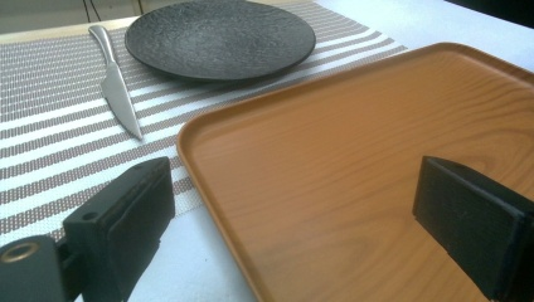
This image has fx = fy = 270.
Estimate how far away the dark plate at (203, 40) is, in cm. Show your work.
Real span ~ 20.1 cm
Edges: (126, 40), (315, 40)
Apparent span = 315 - 126 = 189 px
Distance from the camera = focal length * real span / apparent span = 270 * 20.1 / 189 = 28.7 cm
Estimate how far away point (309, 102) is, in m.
0.254
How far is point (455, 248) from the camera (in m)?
0.078
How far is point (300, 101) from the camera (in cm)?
25.4
